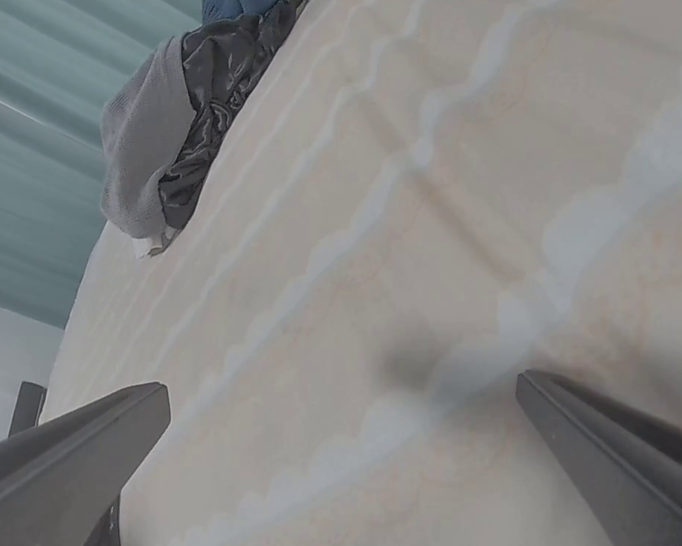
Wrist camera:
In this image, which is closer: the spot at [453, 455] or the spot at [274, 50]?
spot at [453, 455]
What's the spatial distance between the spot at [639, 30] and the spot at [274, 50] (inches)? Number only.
14.4
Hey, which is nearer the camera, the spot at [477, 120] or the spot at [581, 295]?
spot at [581, 295]
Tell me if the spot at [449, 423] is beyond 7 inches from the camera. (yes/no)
no
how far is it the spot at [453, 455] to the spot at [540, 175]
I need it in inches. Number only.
3.1
